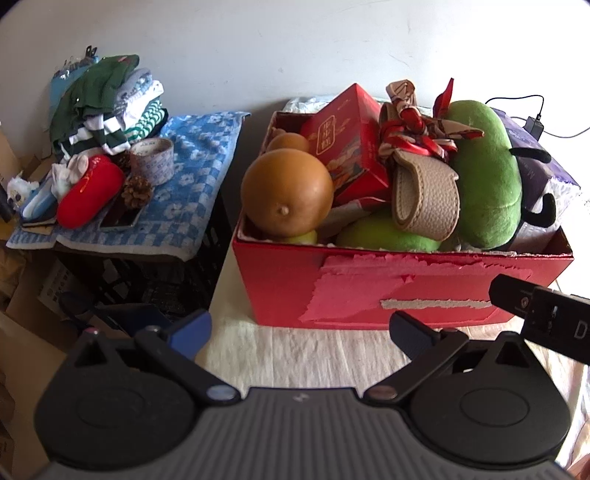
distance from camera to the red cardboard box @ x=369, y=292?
193 millimeters

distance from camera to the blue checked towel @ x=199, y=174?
430 millimeters

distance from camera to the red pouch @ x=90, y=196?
344 millimeters

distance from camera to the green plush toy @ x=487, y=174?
153 millimeters

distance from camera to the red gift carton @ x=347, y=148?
189 millimeters

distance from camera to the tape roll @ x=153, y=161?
378 millimeters

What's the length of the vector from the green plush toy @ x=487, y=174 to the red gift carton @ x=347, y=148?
102 millimeters

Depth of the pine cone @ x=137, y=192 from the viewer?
359 millimeters

